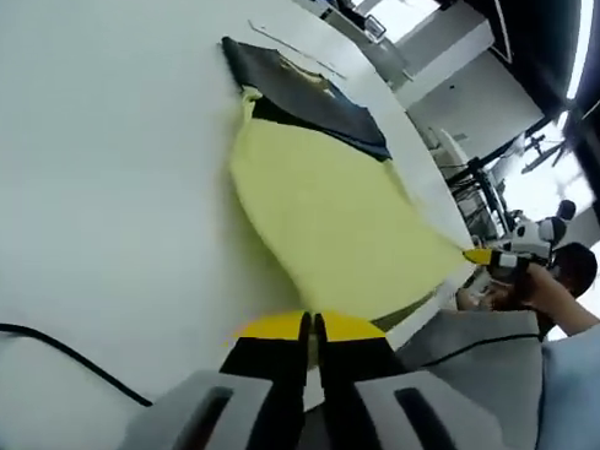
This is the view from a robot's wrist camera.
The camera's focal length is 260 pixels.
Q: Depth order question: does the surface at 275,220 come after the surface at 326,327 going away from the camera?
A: Yes.
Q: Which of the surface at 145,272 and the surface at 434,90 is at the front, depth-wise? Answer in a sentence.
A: Between the surface at 434,90 and the surface at 145,272, the nearer to the camera turns out to be the surface at 145,272.
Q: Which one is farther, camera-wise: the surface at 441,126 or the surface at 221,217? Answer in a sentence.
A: Of the surface at 441,126 and the surface at 221,217, the one farther from the camera is the surface at 441,126.
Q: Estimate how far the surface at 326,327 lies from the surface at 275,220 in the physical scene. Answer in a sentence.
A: Going straight from the surface at 275,220 to the surface at 326,327 covers 12.2 cm.
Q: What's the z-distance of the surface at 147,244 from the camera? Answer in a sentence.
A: The camera's distance to the surface at 147,244 comes out to 14.9 cm.
